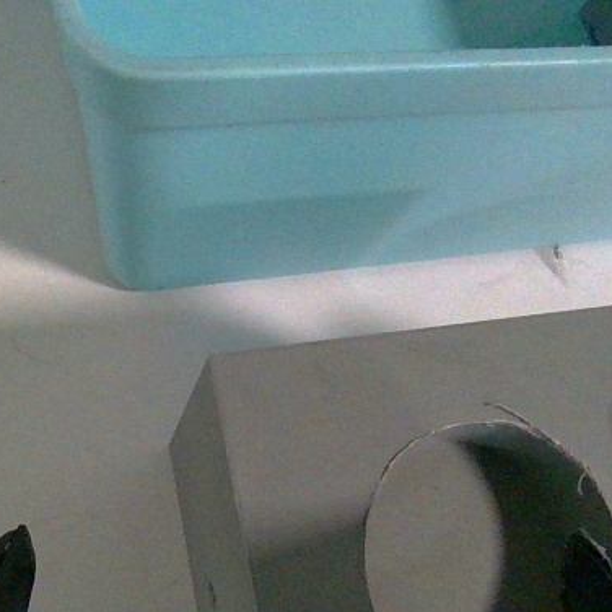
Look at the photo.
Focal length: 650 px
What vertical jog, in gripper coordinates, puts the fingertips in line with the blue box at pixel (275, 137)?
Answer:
0.051 meters up
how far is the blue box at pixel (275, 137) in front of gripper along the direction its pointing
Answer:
0.056 meters
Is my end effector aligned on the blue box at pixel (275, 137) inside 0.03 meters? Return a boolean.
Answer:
False
